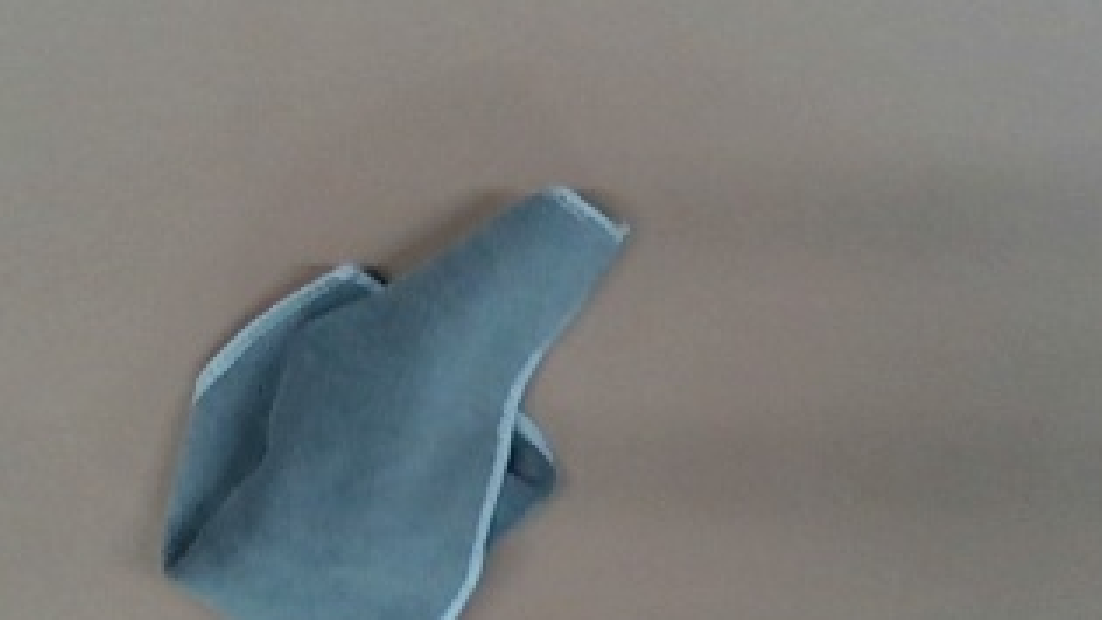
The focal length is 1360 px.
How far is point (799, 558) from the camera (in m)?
0.54
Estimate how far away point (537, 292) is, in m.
0.48
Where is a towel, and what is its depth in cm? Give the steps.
Pixel: (365, 453)
Edge pixels: (266, 311), (542, 503)
Size in pixels = sqrt((542 - 266)**2 + (503 - 311)**2) = 336 px
Real size ~ 12.8 cm
Distance = focal length * real size / size in pixels = 1360 * 12.8 / 336 = 51.8 cm
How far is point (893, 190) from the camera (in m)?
0.49
